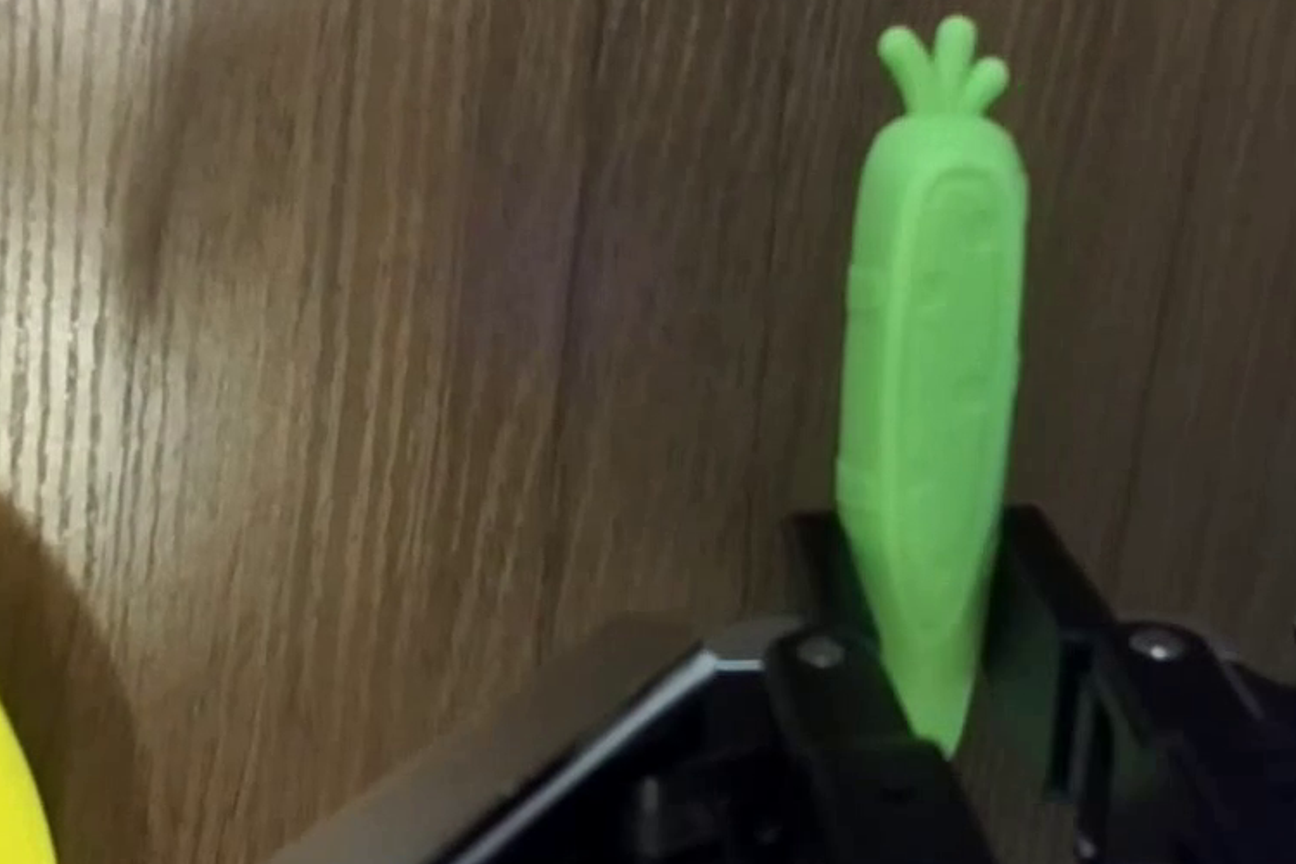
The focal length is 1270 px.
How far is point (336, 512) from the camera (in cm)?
19.2
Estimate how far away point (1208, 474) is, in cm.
21.0
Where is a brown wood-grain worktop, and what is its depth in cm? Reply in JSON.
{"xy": [436, 266], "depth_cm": 18.7}
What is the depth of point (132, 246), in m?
0.180
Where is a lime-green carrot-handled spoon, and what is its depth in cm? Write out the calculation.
Location: (935, 337)
Edge pixels: (841, 379), (1017, 390)
Span in the image = sqrt((1017 - 841)^2 + (390 - 379)^2) = 176 px
Real span ≈ 2.2 cm
Distance from the camera = focal length * real span / span in the image = 1270 * 2.2 / 176 = 15.9 cm
